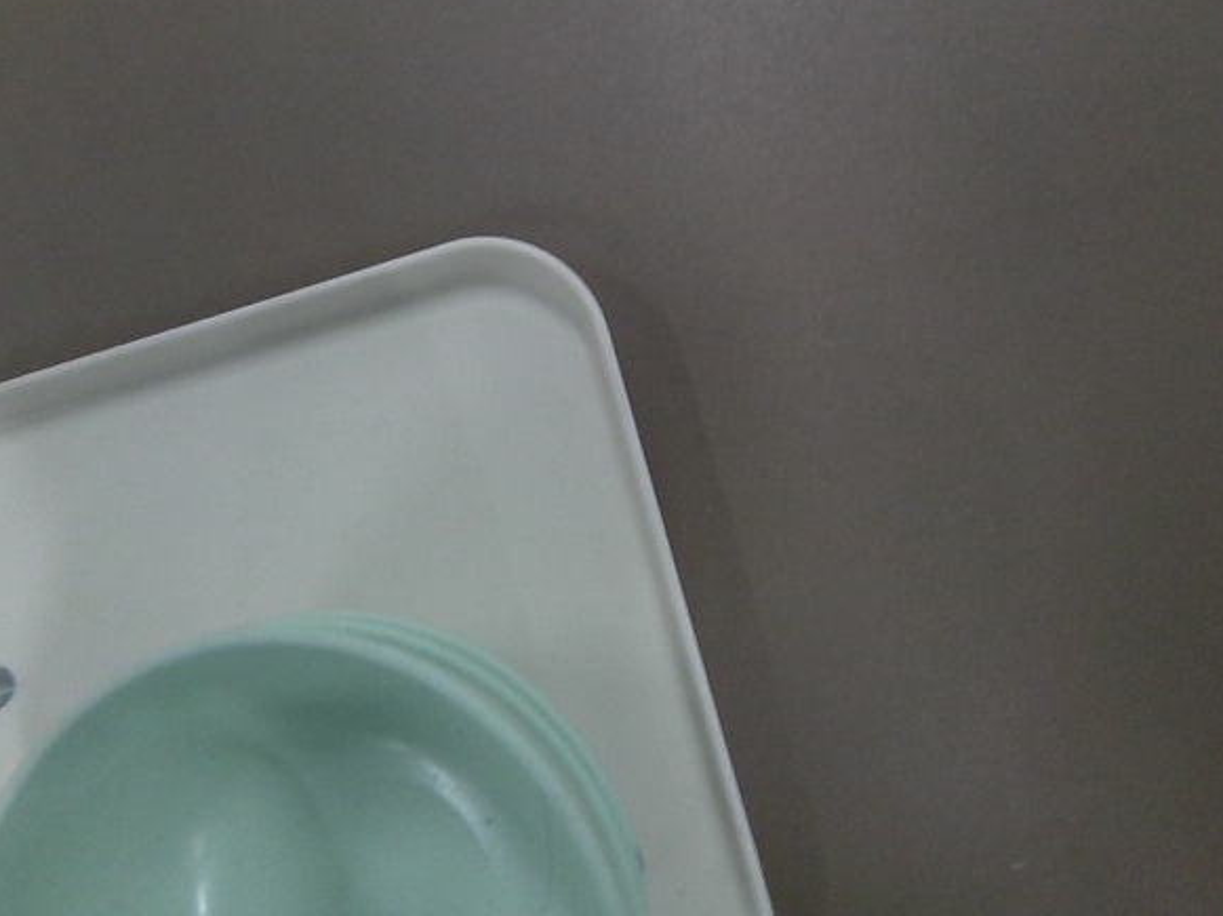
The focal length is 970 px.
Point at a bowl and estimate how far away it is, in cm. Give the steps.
Position in the image: (323, 763)
Edges: (28, 765), (598, 765)
Size in the image = 598 - 28 = 570 px
Physical size ~ 12.8 cm
Distance = focal length * physical size / size in the image = 970 * 12.8 / 570 = 21.8 cm
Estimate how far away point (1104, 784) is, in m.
0.244
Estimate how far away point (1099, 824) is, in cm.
24.3
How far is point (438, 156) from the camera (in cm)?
27.3
